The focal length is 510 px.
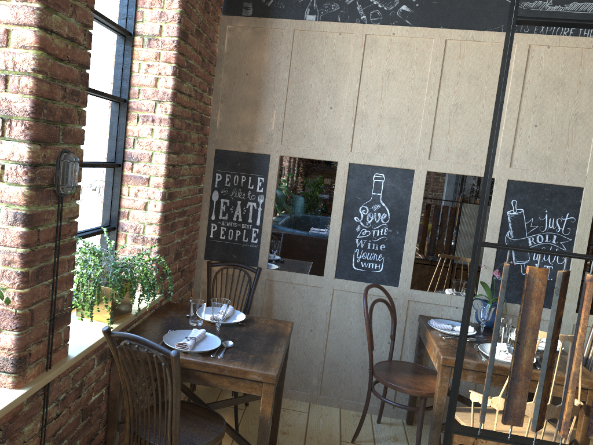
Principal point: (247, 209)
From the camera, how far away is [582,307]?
1521 mm

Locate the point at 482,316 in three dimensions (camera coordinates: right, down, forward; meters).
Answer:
(1.33, 0.61, 2.90)

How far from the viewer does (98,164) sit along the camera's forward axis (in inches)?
97.6

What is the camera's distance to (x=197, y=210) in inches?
134

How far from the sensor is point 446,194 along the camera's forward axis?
10.6ft

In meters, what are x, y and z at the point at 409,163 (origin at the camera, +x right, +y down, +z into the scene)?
(1.02, -0.29, 3.24)

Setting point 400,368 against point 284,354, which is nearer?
point 284,354

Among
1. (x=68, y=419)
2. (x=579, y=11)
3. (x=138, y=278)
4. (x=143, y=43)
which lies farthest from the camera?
(x=579, y=11)

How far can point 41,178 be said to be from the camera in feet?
5.15

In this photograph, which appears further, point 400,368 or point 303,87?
point 303,87

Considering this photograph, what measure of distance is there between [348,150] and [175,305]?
4.81 feet

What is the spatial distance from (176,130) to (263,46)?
0.96 metres

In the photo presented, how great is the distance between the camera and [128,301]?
2.38 meters

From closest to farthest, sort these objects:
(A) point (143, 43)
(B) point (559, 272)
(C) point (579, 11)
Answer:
(B) point (559, 272) < (A) point (143, 43) < (C) point (579, 11)

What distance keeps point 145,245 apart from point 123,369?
2.89ft

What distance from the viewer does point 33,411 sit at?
1688mm

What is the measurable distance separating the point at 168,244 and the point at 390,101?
165 centimetres

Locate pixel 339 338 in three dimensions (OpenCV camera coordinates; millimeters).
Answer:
(615, 866, 3417)

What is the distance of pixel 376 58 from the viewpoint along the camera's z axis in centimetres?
324

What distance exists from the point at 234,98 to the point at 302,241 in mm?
1056

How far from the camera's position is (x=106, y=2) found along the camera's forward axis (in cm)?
244

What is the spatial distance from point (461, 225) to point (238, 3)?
204cm

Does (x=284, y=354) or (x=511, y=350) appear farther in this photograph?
(x=511, y=350)
